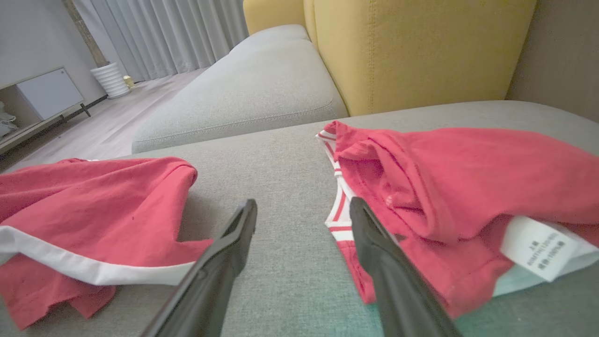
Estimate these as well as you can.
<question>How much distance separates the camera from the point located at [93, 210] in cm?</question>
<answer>16.5 centimetres.</answer>
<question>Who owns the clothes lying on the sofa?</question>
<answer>I can't tell who owns them from the photo.</answer>
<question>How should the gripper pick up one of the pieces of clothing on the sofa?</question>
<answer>Pinch a raised fold of the fabric and lift gently, taking care not to catch the sofa cover.</answer>
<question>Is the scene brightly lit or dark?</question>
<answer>Fairly bright, with soft lighting.</answer>
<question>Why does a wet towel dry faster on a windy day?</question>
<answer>Wind carries away the humid air near the towel, so water evaporates more quickly.</answer>
